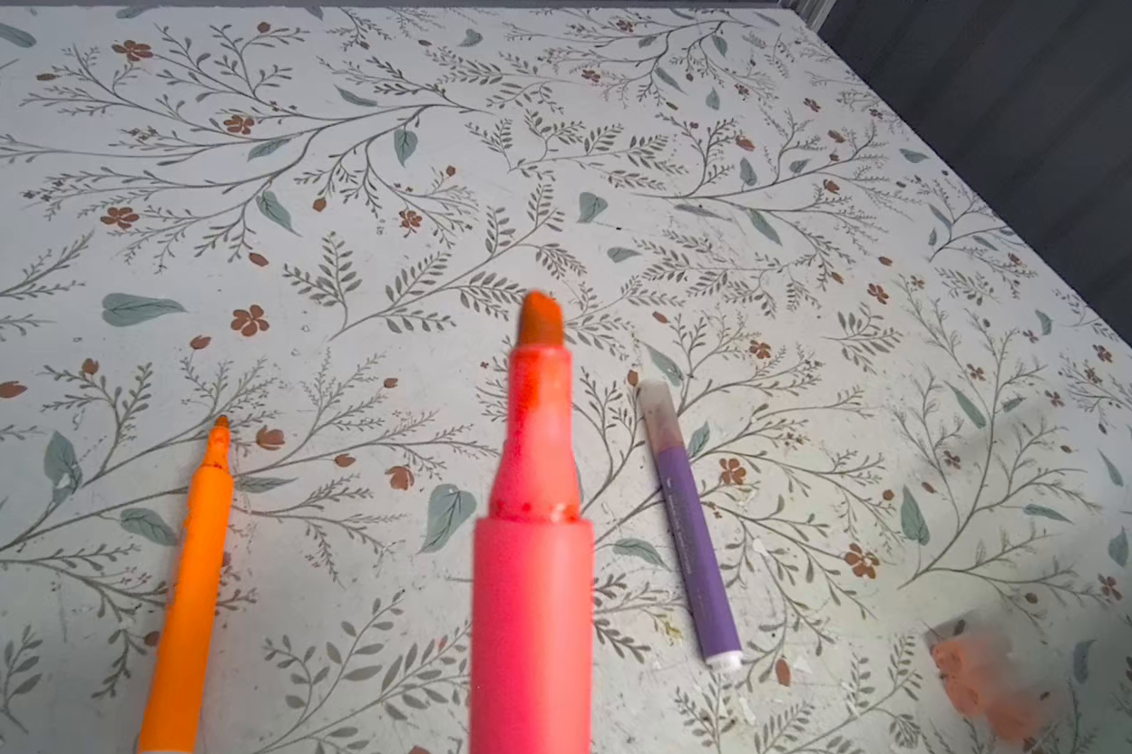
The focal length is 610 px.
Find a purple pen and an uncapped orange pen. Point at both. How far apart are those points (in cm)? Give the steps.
Purple pen: at (692, 546), depth: about 27.2 cm
Uncapped orange pen: at (193, 602), depth: about 20.7 cm
Difference across the image: about 18.7 cm
Depth difference = 27.2 - 20.7 = 6.5 cm
Distance = sqrt(difference across the image^2 + depth difference^2) = sqrt(18.7^2 + 6.5^2) = 19.8 cm
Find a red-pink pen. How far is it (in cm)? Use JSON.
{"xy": [531, 641], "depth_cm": 6.9}
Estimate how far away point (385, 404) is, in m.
0.28
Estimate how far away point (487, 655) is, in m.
0.07
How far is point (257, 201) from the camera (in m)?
0.32
